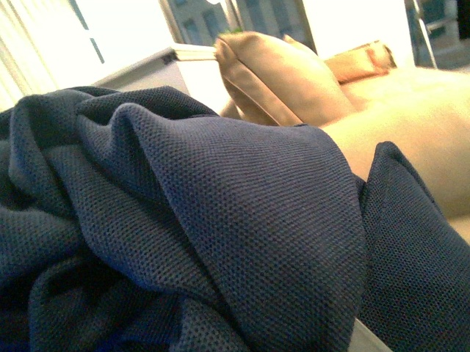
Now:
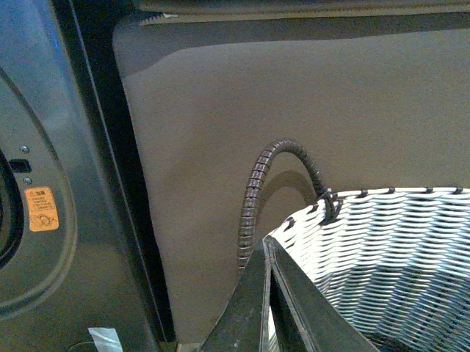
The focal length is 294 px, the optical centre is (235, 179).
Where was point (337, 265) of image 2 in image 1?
out of view
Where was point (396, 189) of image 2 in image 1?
out of view
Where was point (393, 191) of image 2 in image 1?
out of view
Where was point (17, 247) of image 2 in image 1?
out of view
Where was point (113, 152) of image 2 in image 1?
out of view
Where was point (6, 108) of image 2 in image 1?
out of view
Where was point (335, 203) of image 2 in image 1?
out of view
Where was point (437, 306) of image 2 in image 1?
on the gripper
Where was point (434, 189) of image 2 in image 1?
out of view
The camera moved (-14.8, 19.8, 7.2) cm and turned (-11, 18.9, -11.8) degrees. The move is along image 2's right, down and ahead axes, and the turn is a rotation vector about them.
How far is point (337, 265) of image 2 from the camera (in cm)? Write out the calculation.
Match in image 1: out of view, so can't triangulate
Depth by eye ≈ 35.7 cm
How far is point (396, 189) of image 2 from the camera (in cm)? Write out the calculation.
Match in image 1: out of view, so can't triangulate
Depth by eye ≈ 32.0 cm
